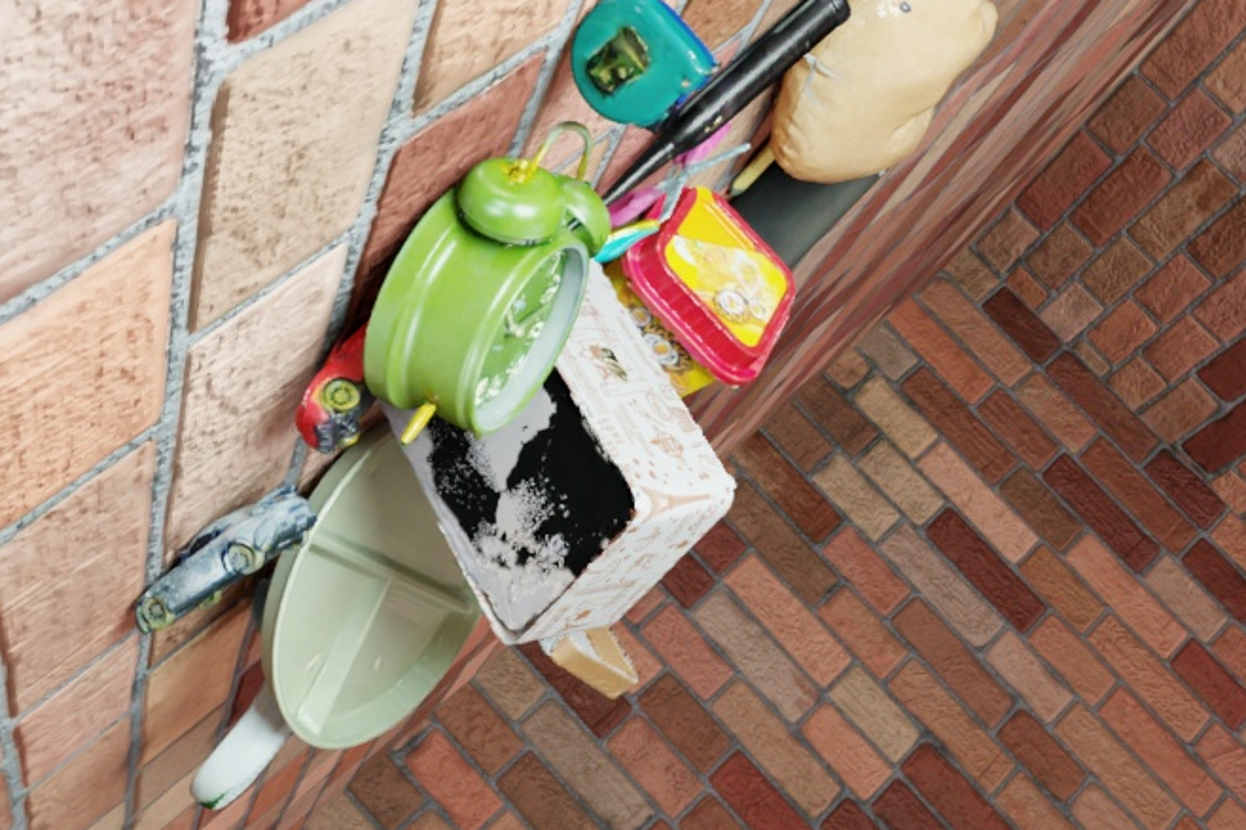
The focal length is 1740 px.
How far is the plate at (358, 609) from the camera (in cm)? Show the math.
Edge pixels: (315, 488), (419, 704)
Real span ≈ 15.0 cm
Apparent span = √((419 - 315)² + (704 - 488)²) = 240 px
Depth = focal length · real span / apparent span = 1740 · 15.0 / 240 = 108.8 cm
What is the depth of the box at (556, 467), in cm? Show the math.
Edge pixels: (435, 419), (618, 696)
Real span ≈ 18.3 cm
Apparent span = √((618 - 435)² + (696 - 419)²) = 332 px
Depth = focal length · real span / apparent span = 1740 · 18.3 / 332 = 95.9 cm
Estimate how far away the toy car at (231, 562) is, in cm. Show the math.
Edge pixels: (134, 609), (309, 503)
Real span ≈ 11.0 cm
Apparent span = √((309 - 134)² + (609 - 503)²) = 205 px
Depth = focal length · real span / apparent span = 1740 · 11.0 / 205 = 93.4 cm
